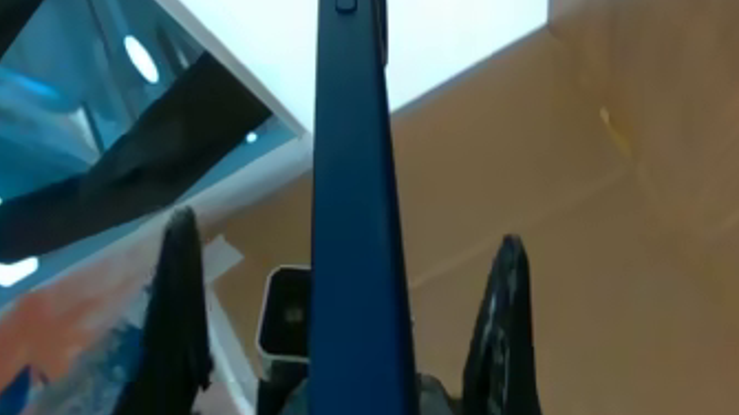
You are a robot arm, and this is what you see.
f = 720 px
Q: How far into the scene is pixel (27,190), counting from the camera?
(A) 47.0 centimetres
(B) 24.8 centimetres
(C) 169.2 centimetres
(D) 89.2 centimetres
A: D
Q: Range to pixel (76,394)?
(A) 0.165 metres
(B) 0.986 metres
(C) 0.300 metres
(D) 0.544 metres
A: B
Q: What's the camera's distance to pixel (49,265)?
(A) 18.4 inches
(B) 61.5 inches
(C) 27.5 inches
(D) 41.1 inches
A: D
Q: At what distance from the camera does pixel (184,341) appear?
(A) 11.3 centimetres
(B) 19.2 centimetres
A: B
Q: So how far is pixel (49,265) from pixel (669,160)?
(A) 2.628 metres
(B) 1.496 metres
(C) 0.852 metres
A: C
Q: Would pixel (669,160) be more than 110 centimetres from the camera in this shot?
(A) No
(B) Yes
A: A
